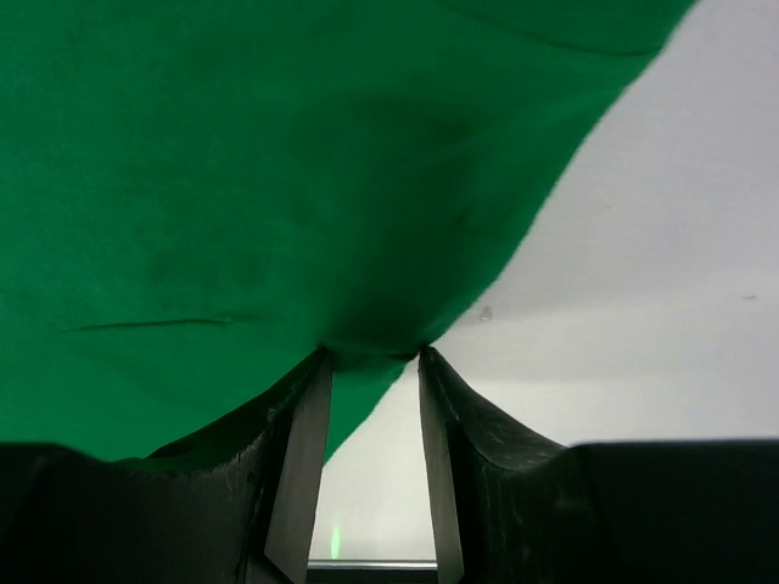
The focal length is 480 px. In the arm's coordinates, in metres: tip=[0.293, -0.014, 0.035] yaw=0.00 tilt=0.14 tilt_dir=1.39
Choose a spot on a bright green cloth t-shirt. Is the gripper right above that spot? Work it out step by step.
Bright green cloth t-shirt: pixel (247, 183)
Spot straight below the gripper: (375, 335)
Error right in the picture ≈ -0.030 m
Error up in the picture ≈ 0.055 m
Picture right, in the arm's axes = (cos(yaw), sin(yaw)) = (cos(0.00), sin(0.00)) = (1.000, 0.000)
Picture up, in the arm's axes = (-sin(yaw), cos(yaw)) = (0.000, 1.000)
Move = error right · picture right + error up · picture up = -0.030 · (1.000, 0.000) + 0.055 · (0.000, 1.000) = (-0.030, 0.055) m
Target = tip + move = (0.293, -0.014) + (-0.030, 0.055) = (0.263, 0.041) m
Length of the move = √((-0.030)² + 0.055²) = 0.063 m
Lined up (within 0.02 m)? 0.063 ≥ 0.02, so no
